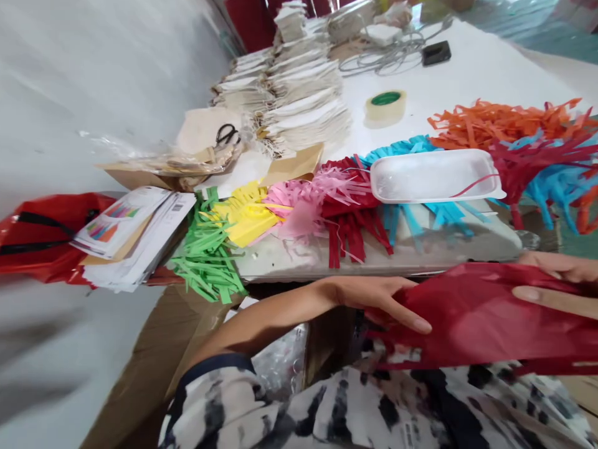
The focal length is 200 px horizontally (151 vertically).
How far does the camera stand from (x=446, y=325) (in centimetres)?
20.0

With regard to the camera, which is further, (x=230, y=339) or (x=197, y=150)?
(x=197, y=150)

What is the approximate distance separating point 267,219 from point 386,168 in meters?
0.293

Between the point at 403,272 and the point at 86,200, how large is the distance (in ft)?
2.970

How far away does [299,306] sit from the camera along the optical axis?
0.936 feet

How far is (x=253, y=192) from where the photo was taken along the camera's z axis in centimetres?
57.0

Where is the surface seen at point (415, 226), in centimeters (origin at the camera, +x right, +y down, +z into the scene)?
(22.8, 0.4, 36.7)

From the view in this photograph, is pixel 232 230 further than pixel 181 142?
No

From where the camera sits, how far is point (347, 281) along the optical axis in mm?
269

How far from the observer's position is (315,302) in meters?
0.287

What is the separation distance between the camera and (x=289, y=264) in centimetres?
43.2

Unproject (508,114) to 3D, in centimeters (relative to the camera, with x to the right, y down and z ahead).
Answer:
(42.0, -29.1, 36.9)

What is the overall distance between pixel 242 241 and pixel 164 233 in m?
0.257

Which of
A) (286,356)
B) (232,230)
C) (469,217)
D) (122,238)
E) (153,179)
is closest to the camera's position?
(469,217)

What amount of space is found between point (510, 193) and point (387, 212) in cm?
19.3

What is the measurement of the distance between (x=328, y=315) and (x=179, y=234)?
1.753ft

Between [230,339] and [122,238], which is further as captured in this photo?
[122,238]

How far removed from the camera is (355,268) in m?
0.371

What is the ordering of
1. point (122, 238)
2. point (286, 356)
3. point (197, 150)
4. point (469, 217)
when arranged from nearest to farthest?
1. point (469, 217)
2. point (122, 238)
3. point (286, 356)
4. point (197, 150)

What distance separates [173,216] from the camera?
0.573 m

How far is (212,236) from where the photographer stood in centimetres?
48.0

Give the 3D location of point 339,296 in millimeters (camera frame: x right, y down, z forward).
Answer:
(61, 140, 285)

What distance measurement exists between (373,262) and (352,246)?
0.176 ft
